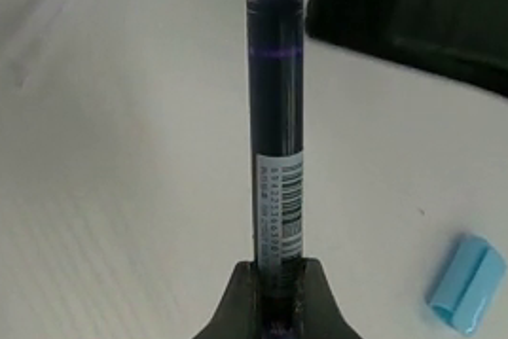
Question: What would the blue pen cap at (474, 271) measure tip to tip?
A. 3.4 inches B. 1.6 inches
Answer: B

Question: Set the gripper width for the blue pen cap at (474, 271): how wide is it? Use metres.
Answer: 0.024 metres

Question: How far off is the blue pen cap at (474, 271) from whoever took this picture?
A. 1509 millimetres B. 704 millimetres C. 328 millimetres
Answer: C

